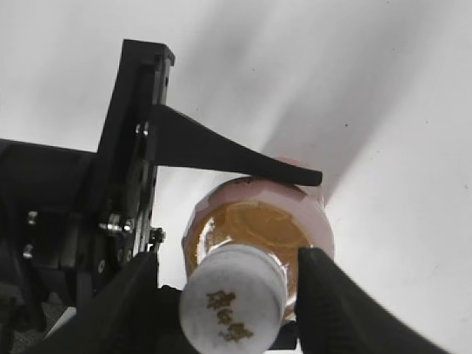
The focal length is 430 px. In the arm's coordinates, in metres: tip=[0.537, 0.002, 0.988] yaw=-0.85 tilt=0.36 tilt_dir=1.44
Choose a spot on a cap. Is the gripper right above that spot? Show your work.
Cap: pixel (232, 314)
Going straight down, the gripper lands at: (228, 282)
Gap right in the picture ≈ 0.002 m
Gap up in the picture ≈ -0.007 m
Picture right, in the arm's axes = (cos(yaw), sin(yaw)) = (cos(-0.85), sin(-0.85)) = (0.660, -0.751)
Picture up, in the arm's axes = (-sin(yaw), cos(yaw)) = (0.751, 0.660)
Move = gap right × picture right + gap up × picture up = 0.002 × (0.660, -0.751) + (-0.007) × (0.751, 0.660) = (-0.004, -0.006) m
Goal = tip + move = (0.537, 0.002) + (-0.004, -0.006) = (0.533, -0.004) m
Distance to move = √((-0.004)² + (-0.006)²) = 0.007 m
Lined up (within 0.02 m)? 0.007 < 0.02, so yes
